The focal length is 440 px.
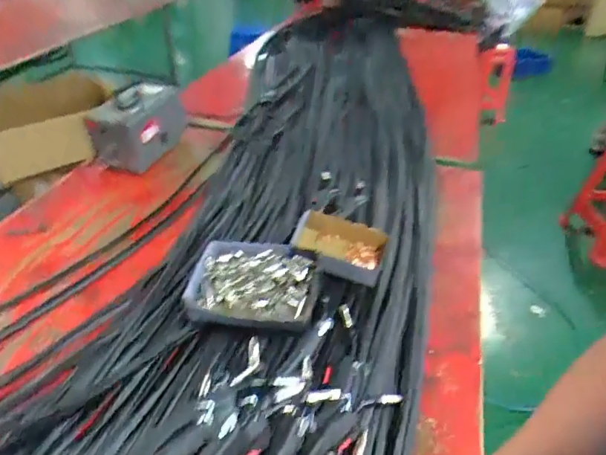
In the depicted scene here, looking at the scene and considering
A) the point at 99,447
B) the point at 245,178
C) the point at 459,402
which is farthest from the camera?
the point at 245,178

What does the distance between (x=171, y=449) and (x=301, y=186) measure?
3.646ft

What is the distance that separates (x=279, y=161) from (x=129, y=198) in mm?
497

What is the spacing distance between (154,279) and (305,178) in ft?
2.352

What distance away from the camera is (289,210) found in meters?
1.662

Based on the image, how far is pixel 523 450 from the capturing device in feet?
1.468

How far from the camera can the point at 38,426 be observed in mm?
746

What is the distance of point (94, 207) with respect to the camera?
1.324 meters

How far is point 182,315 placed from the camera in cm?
89.8

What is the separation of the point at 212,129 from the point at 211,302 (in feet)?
3.281

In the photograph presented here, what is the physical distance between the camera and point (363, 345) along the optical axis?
869 mm

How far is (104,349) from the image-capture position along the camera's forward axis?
85.0 cm

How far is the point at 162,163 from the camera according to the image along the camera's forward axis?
1.357 m

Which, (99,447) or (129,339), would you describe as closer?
(99,447)

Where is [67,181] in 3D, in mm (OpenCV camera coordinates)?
(-683, -134, 1274)

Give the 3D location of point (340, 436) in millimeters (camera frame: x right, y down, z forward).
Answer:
(56, 314, 660)

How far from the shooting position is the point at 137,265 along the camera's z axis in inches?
40.96

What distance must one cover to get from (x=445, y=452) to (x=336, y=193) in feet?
2.122

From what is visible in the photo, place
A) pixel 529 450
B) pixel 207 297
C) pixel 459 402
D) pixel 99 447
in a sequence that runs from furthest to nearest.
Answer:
1. pixel 207 297
2. pixel 459 402
3. pixel 99 447
4. pixel 529 450

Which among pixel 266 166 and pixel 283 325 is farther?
pixel 266 166

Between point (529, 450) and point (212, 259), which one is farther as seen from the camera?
point (212, 259)

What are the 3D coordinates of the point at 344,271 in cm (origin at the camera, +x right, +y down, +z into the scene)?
(8.8, 9.5, 94.1)

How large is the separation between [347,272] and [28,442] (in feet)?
2.126
